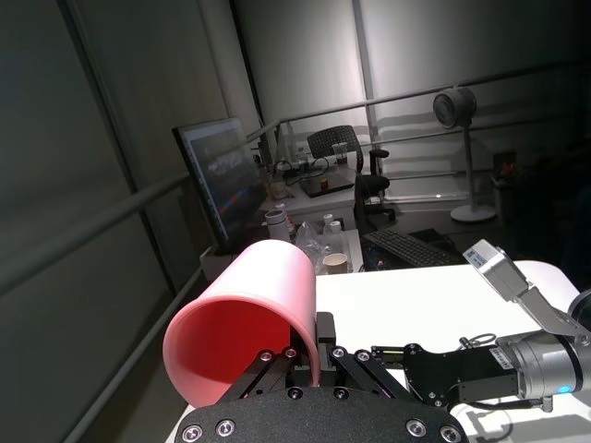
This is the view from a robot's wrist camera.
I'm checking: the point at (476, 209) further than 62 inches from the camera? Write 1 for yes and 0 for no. 1
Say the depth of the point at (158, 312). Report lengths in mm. 1368 millimeters.
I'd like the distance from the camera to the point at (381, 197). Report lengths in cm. 341.4 centimeters.
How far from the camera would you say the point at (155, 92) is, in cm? 160.4 centimeters.
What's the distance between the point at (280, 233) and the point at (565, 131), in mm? 2819 millimeters.
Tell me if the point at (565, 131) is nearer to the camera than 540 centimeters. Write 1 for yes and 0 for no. 1
